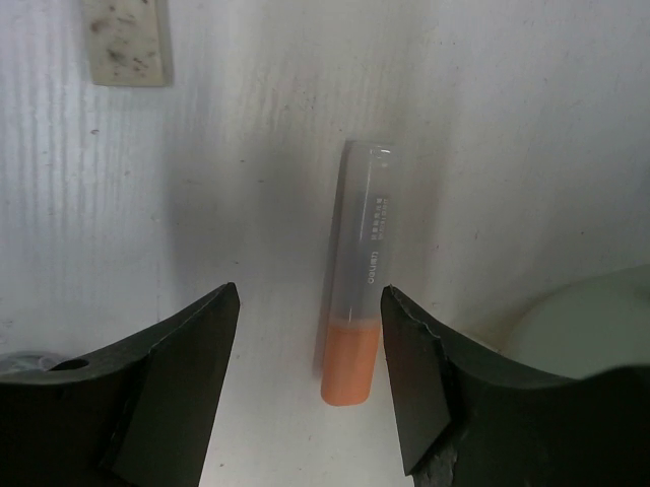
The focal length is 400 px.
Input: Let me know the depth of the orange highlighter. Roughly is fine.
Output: Estimated at 7 in.
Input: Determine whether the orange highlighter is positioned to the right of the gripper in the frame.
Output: Yes
